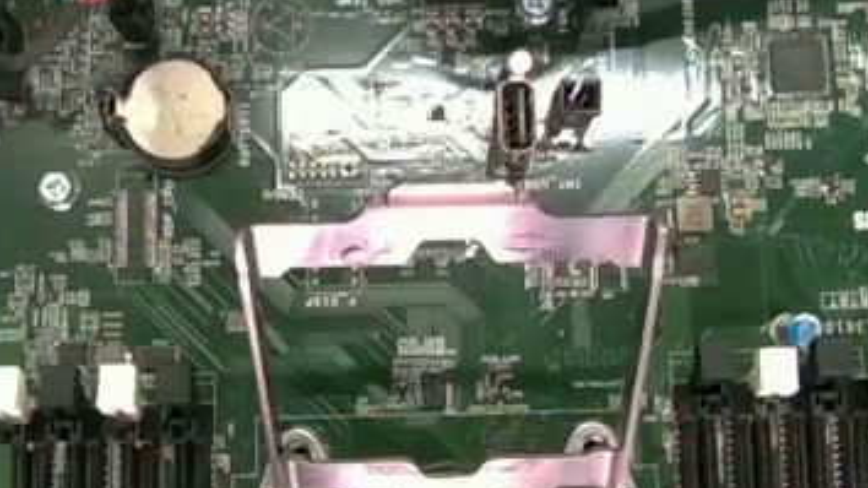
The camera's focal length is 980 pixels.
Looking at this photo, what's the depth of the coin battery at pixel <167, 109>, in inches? Roughly 7.3 in from the viewpoint.
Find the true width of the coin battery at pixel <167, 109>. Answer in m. It measures about 0.022 m.
